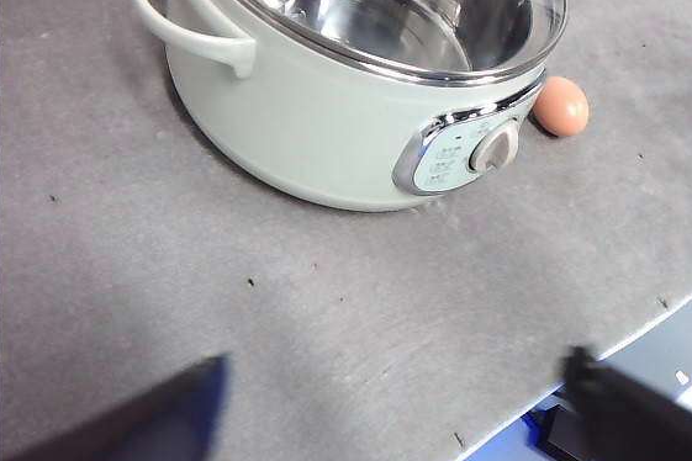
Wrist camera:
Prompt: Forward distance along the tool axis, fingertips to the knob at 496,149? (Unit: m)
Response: 0.233

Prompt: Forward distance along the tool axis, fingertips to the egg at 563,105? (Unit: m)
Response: 0.387

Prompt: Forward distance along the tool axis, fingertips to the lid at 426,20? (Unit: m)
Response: 0.380

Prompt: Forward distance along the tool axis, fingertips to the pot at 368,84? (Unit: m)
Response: 0.176

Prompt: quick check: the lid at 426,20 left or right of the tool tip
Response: right

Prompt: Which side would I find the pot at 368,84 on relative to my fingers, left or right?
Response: left

